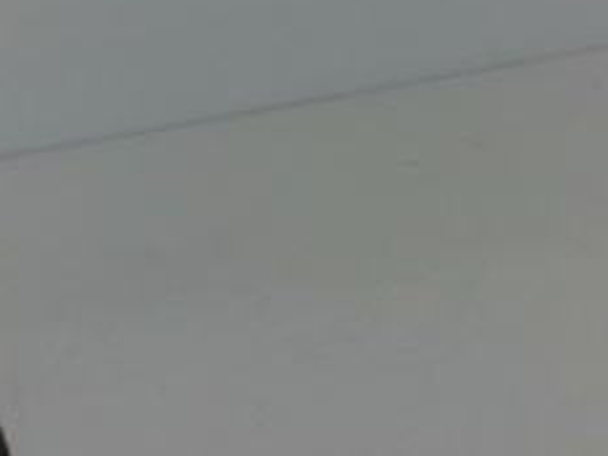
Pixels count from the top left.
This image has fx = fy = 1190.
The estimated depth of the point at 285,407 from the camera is 43 cm.
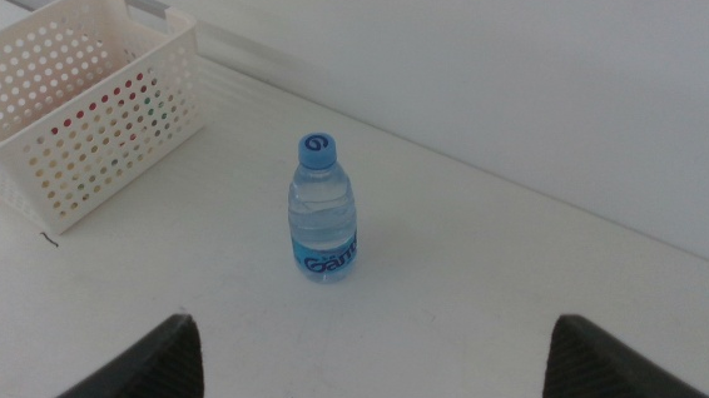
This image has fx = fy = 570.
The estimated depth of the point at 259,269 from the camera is 59 cm.
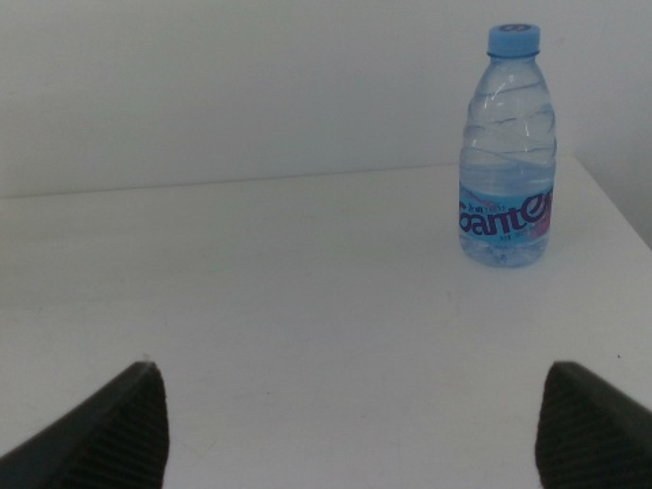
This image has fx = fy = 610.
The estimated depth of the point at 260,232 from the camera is 54 cm.
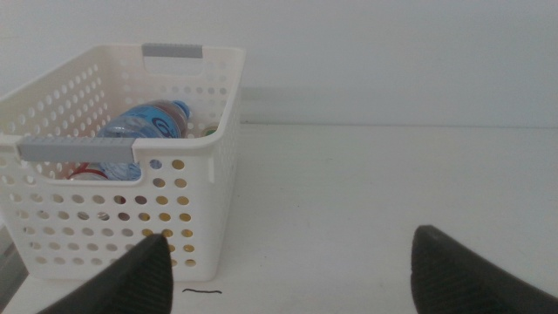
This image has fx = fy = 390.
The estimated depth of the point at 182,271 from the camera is 33 cm.
